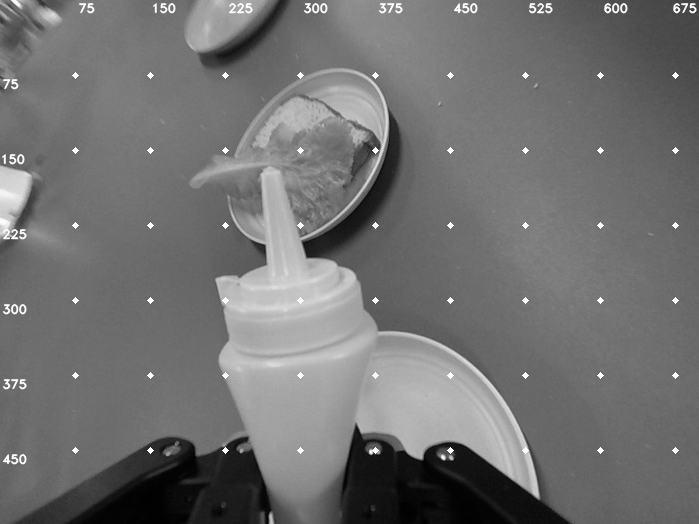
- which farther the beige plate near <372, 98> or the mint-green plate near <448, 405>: The beige plate.
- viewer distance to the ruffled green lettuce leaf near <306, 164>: 38.9 centimetres.
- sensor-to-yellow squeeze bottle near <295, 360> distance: 9.5 centimetres.
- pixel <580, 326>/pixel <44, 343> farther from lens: Pixel <44, 343>.
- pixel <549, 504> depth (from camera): 24.4 centimetres.
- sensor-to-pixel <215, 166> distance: 42.1 centimetres.
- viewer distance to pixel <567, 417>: 25.4 centimetres.
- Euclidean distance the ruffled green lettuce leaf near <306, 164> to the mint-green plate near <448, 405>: 24.0 centimetres.
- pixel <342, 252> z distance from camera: 38.4 centimetres.
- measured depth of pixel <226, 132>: 54.6 centimetres.
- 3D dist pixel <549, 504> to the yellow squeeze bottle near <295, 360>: 22.9 centimetres.
